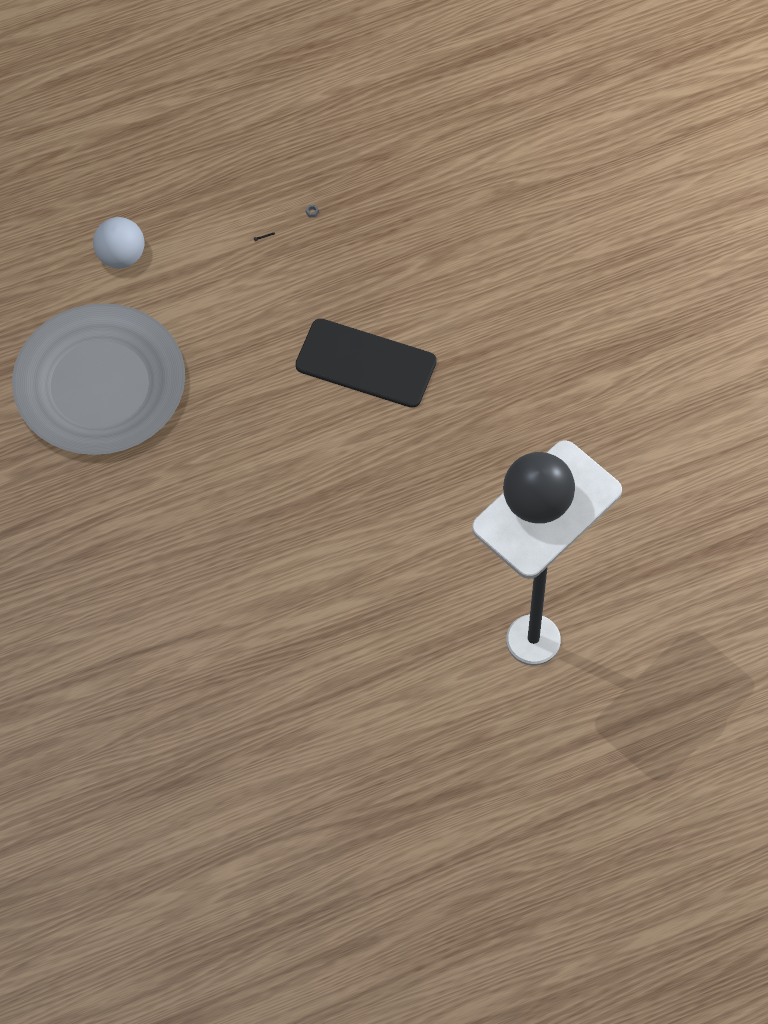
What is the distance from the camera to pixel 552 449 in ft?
8.498

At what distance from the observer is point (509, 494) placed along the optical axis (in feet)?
8.261

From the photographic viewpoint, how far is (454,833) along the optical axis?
2.750m

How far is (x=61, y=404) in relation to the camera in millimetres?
2967

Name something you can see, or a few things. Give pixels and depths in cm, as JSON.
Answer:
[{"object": "phone", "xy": [366, 362], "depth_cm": 298.3}, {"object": "plate", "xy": [98, 379], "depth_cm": 298.1}]

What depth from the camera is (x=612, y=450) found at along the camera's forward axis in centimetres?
294.2

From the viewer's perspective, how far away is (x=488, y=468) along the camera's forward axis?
2933 mm

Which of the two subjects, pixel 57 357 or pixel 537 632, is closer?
pixel 537 632

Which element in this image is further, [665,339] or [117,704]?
[665,339]

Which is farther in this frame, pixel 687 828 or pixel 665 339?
pixel 665 339

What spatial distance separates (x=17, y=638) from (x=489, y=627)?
0.492 m

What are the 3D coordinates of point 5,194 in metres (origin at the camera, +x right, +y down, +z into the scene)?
(-0.429, -0.359, 3.093)

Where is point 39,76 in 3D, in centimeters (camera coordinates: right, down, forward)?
(-39.9, -50.5, 316.5)

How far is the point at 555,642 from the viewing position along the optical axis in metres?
2.833

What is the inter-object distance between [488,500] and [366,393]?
18.4 cm

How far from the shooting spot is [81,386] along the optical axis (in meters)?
2.977

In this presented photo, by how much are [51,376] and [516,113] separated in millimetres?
621

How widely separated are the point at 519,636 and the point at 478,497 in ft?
0.560
